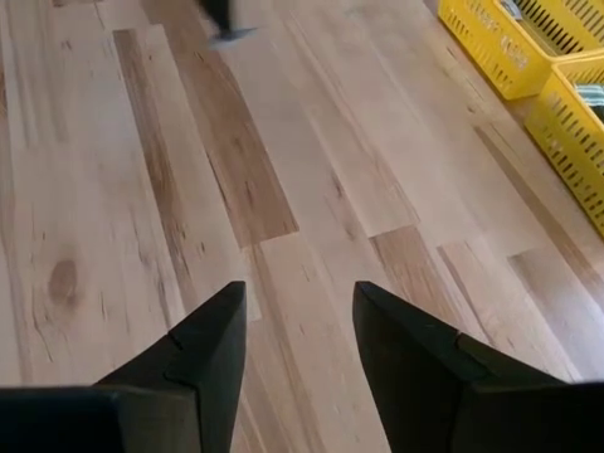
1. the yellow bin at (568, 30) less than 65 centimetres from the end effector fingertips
yes
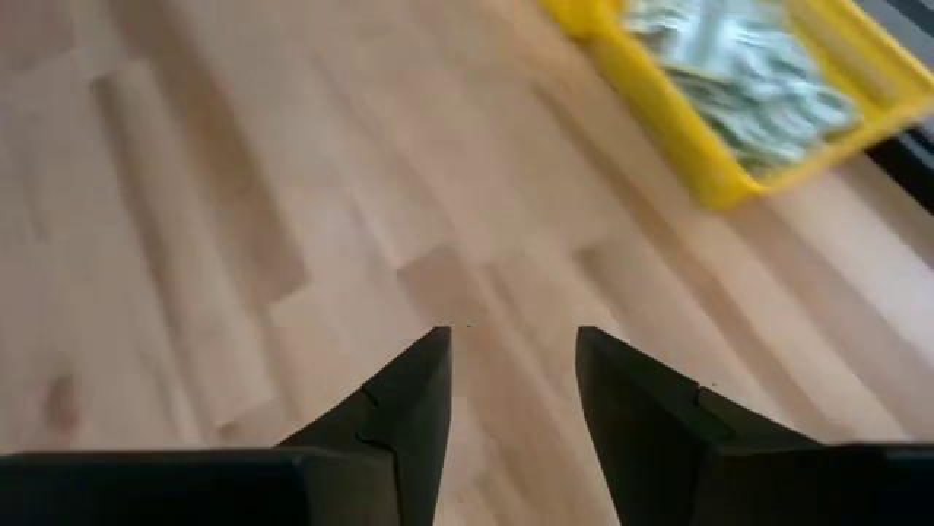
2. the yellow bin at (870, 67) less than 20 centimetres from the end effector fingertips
no
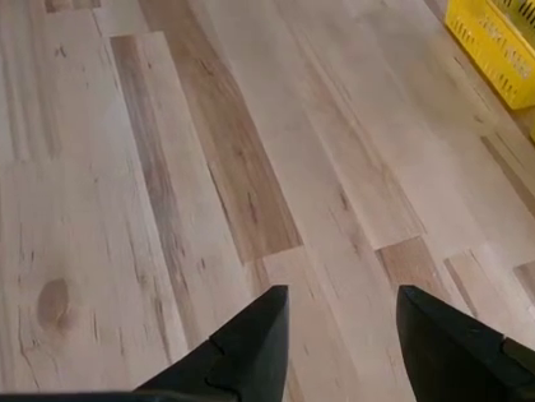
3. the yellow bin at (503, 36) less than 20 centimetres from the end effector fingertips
no
